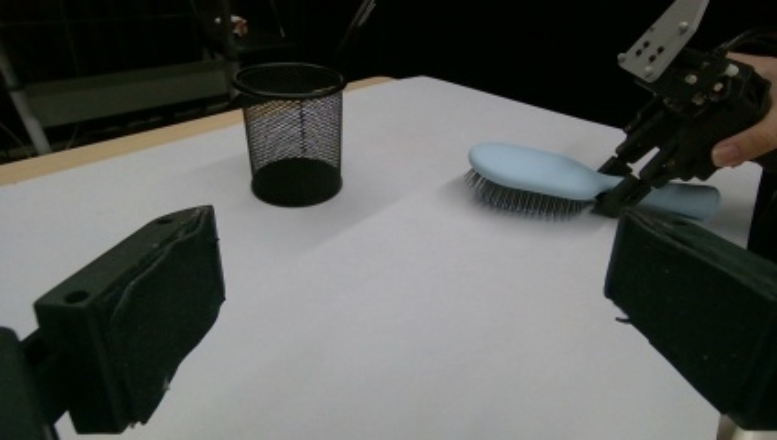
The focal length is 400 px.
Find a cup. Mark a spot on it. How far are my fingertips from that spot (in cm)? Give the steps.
Where the fingertips would meet: pixel (422, 246), depth ≈ 11.4 cm
Cup: pixel (290, 99), depth ≈ 28.5 cm
Ahead = object depth − fingertip depth = 28.5 − 11.4 = 17.1 cm
Right of the fingertips ≈ -8.0 cm
Down from the fingertips ≈ -9.4 cm
Straight-line distance = √(ahead² + right² + down²) = √(17.1² + (-8.0)² + (-9.4)²) = 21.1 cm
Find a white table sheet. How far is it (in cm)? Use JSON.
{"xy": [416, 325], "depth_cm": 24.3}
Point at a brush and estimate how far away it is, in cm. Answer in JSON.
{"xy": [530, 180], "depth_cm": 32.9}
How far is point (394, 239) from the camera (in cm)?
31.4
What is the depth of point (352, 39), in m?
0.93
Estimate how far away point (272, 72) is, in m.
0.34
